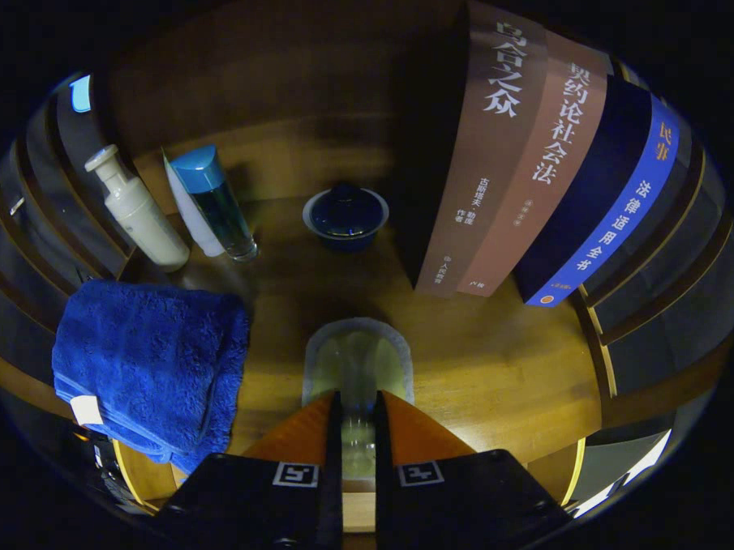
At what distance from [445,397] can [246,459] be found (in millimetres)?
160

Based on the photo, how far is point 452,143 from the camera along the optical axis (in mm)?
108

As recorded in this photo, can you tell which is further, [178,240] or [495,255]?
[178,240]

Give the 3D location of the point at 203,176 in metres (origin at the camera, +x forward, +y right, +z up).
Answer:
(0.151, -0.115, 0.082)

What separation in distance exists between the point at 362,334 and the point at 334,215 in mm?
119

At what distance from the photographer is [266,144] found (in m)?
0.232

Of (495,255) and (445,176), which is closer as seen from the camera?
(445,176)

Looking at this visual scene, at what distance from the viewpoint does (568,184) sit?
112 mm

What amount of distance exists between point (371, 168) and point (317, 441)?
28.1 cm

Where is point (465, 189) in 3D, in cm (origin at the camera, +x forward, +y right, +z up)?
(12.8, 5.2, 5.2)

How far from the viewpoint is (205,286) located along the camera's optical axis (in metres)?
0.233

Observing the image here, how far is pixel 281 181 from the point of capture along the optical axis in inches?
10.89

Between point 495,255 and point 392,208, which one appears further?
point 392,208

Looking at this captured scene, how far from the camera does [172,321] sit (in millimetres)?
141

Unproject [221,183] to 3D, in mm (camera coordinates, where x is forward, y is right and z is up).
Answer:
(170, -109, 82)

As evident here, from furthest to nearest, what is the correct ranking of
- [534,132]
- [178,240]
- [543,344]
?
[178,240] → [543,344] → [534,132]

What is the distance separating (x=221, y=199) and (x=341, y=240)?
108 millimetres

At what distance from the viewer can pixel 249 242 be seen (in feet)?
0.787

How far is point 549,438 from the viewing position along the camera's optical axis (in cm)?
14.2

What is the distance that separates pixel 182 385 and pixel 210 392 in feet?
0.090

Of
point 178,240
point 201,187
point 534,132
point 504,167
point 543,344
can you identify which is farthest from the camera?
point 178,240

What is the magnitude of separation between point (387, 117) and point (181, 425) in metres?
0.329

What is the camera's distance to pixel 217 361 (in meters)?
0.155
